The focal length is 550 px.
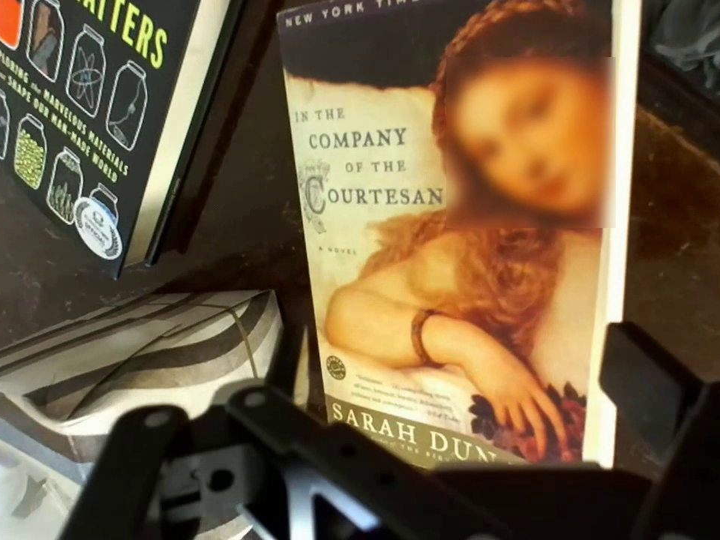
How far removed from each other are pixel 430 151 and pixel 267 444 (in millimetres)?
139

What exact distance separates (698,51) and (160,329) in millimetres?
759

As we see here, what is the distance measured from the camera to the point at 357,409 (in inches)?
10.38

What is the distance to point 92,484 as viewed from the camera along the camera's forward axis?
8.8cm

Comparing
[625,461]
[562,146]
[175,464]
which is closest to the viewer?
[175,464]

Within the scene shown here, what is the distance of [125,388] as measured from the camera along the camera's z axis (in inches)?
8.87

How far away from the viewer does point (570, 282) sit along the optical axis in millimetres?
193

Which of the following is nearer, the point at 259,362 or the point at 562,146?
the point at 562,146

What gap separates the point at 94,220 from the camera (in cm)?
32.4

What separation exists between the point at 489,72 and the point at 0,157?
321 millimetres

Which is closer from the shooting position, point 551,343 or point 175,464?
point 175,464

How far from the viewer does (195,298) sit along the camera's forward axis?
0.32 meters

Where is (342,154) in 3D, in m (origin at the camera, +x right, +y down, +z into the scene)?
(-0.007, -0.048, 0.227)

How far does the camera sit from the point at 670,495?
0.256 ft

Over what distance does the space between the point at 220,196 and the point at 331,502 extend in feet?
0.81

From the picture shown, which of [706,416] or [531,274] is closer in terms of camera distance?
[706,416]

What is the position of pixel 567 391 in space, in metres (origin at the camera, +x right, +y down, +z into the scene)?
(0.077, 0.045, 0.204)

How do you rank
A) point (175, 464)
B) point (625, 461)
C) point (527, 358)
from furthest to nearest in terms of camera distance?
point (625, 461)
point (527, 358)
point (175, 464)

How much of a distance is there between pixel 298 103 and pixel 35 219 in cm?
27.8

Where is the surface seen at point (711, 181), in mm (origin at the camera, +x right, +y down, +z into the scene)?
(121, -31, 191)

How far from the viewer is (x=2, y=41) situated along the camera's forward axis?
0.32m

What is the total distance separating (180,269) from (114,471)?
268 mm

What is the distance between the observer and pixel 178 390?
0.800ft
